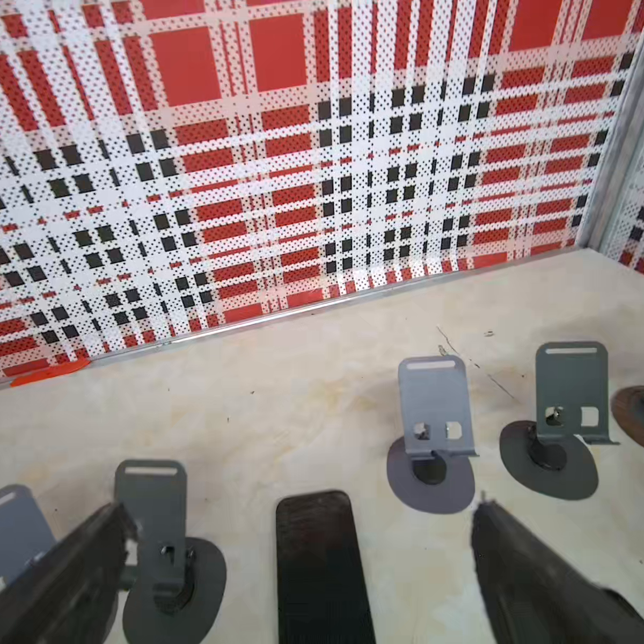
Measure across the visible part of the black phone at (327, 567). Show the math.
Real span ≈ 7.3 cm
Edge pixels: (276, 569), (362, 566)
Span in pixels = √((362 − 276)² + (569 − 566)²) = 86 px
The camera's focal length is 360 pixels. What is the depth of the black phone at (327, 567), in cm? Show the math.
Depth = focal length × real span / span in pixels = 360 × 7.3 / 86 = 30.6 cm
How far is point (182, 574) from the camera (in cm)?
25.1
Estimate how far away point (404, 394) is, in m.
0.334
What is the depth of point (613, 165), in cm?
62.6
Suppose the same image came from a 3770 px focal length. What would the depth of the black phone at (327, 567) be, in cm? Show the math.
Depth = focal length × real span / span in pixels = 3770 × 7.3 / 86 = 320.0 cm
